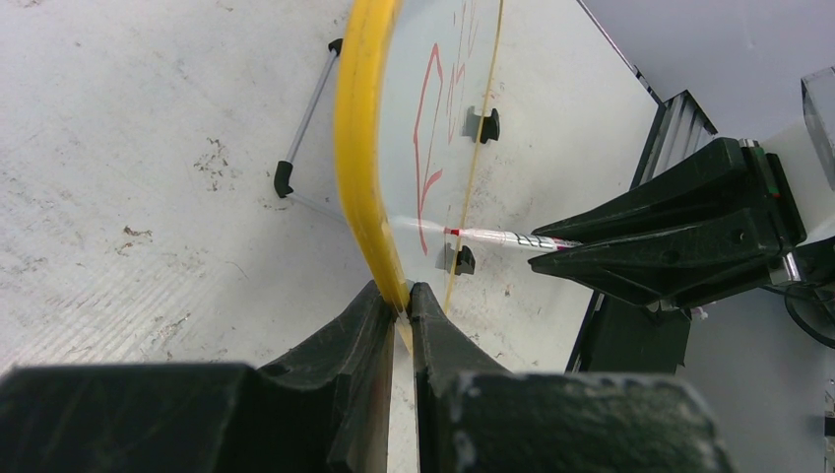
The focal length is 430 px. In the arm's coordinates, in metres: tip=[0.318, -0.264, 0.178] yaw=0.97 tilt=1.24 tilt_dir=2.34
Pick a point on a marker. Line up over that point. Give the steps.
Marker: pixel (505, 238)
Where the gripper would land: (282, 328)
Gap right in the picture ≈ 0.102 m
Gap up in the picture ≈ 0.052 m
Picture right, in the arm's axes = (cos(yaw), sin(yaw)) = (cos(0.97), sin(0.97)) = (0.565, 0.825)
Picture up, in the arm's axes = (-sin(yaw), cos(yaw)) = (-0.825, 0.565)
Move = gap right * picture right + gap up * picture up = 0.102 * (0.565, 0.825) + 0.052 * (-0.825, 0.565) = (0.015, 0.114) m
Target = tip + move = (0.318, -0.264) + (0.015, 0.114) = (0.333, -0.150) m
Distance to move = sqrt(0.015^2 + 0.114^2) = 0.115 m
Lined up to begin with (within 0.02 m)? 0.115 >= 0.02, so no
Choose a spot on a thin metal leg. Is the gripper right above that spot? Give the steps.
Thin metal leg: pixel (311, 103)
Where the gripper would land: (282, 328)
Gap right in the picture ≈ 0.002 m
Gap up in the picture ≈ 0.171 m
Picture right, in the arm's axes = (cos(yaw), sin(yaw)) = (cos(0.97), sin(0.97)) = (0.565, 0.825)
Picture up, in the arm's axes = (-sin(yaw), cos(yaw)) = (-0.825, 0.565)
Move = gap right * picture right + gap up * picture up = 0.002 * (0.565, 0.825) + 0.171 * (-0.825, 0.565) = (-0.140, 0.098) m
Target = tip + move = (0.318, -0.264) + (-0.140, 0.098) = (0.178, -0.166) m
Distance to move = sqrt((-0.140)^2 + 0.098^2) = 0.171 m
Lined up (within 0.02 m)? 0.171 >= 0.02, so no
